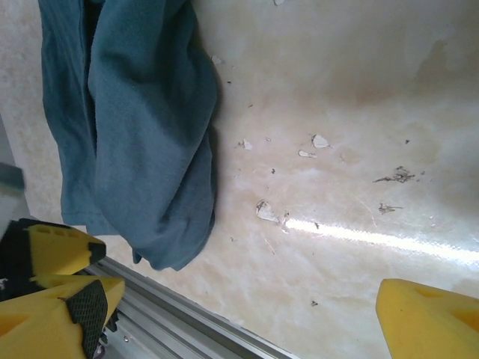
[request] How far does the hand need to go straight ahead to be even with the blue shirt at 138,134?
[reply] About 3.4in along the axis.
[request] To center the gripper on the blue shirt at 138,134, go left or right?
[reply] Easy: left.
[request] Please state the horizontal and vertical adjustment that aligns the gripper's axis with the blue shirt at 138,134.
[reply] It's 2.2in left and 1.0in up.
